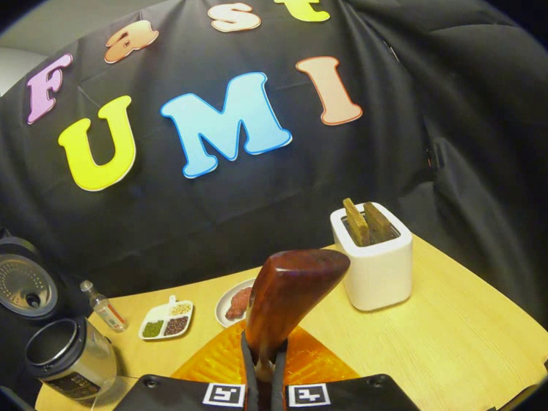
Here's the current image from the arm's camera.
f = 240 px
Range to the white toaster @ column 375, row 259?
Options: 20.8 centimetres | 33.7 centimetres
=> 33.7 centimetres
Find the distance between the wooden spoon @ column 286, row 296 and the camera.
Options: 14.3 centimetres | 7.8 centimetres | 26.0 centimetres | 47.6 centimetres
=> 7.8 centimetres
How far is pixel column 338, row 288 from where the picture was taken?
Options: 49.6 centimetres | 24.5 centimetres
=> 49.6 centimetres
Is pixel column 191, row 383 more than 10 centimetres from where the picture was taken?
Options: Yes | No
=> No
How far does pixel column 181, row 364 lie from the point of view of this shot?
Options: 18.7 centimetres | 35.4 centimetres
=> 35.4 centimetres
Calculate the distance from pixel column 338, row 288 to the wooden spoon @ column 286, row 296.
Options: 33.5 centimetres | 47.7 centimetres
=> 47.7 centimetres
